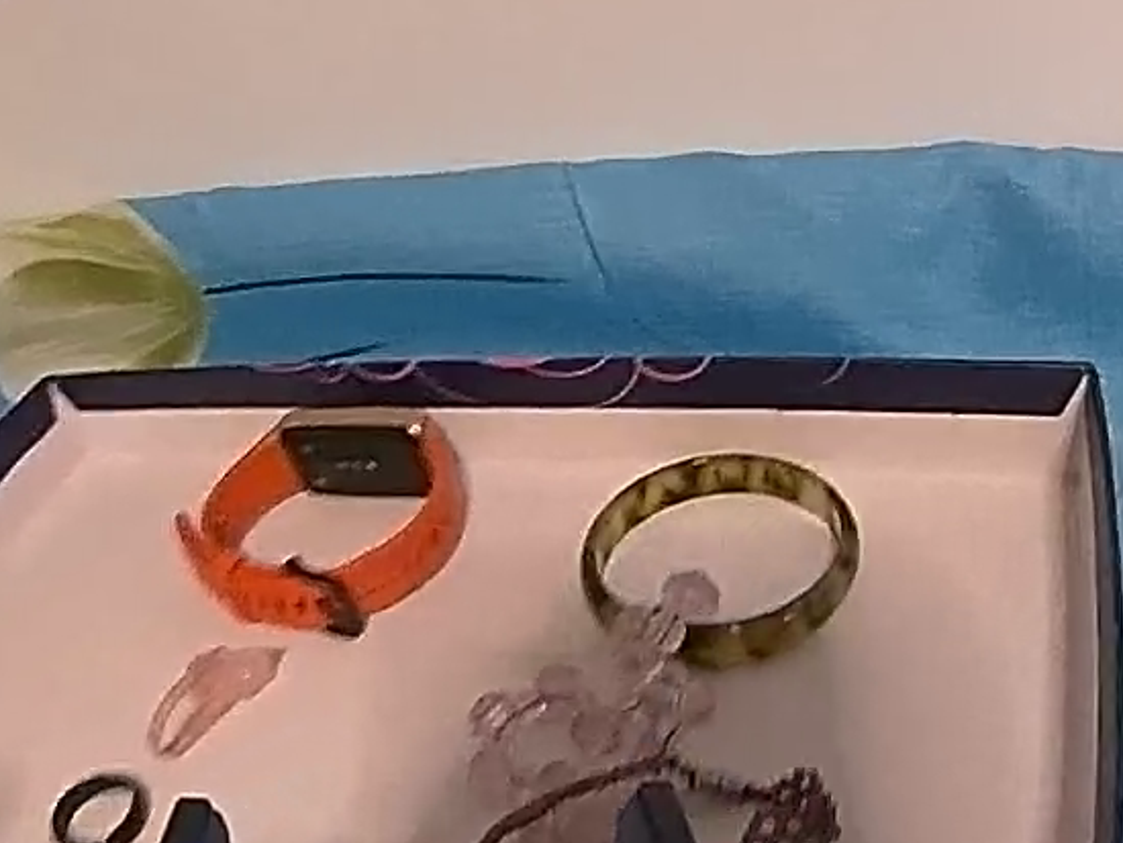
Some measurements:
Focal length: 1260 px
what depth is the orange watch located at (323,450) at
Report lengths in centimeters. around 32.4 cm
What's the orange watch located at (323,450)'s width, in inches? around 2.7 in
